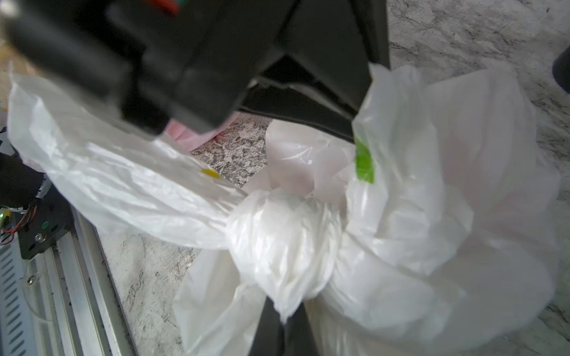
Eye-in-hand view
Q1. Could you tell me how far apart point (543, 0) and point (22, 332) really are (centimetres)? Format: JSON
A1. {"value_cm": 80}

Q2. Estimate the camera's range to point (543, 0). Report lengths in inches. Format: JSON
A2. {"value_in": 12}

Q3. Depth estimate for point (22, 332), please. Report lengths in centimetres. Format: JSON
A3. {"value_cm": 29}

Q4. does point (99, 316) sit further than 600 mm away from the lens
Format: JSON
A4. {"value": false}

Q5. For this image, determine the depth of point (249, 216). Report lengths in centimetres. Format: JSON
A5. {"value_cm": 9}

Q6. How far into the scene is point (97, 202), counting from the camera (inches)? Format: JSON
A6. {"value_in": 4}

